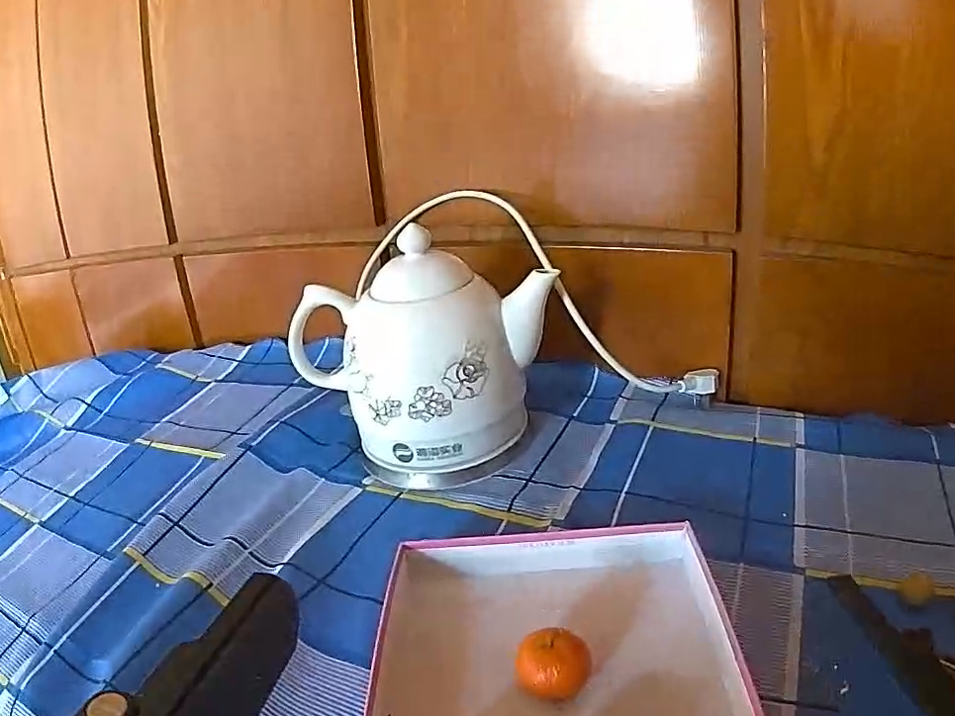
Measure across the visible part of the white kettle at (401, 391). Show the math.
Real size ≈ 18.9 cm
Edges: (376, 469), (448, 253)
Size in the image = √((448 − 376)² + (469 − 253)²) = 228 px
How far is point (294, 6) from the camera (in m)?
0.54
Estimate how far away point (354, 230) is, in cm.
65.6
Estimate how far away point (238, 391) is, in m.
0.68
